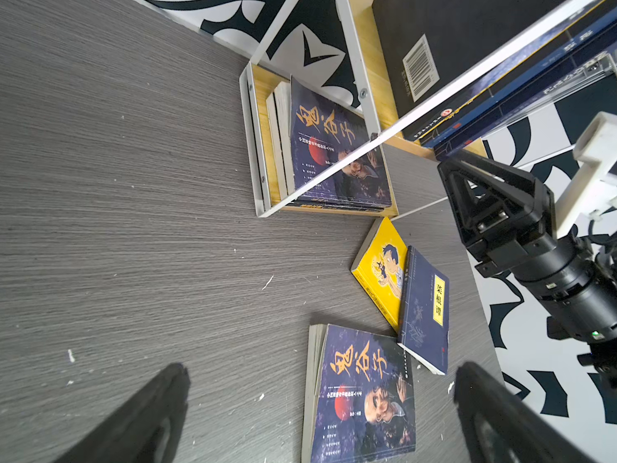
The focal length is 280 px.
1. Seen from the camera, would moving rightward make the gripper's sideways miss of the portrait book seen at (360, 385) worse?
No.
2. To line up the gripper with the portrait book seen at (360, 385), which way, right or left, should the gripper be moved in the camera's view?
Right.
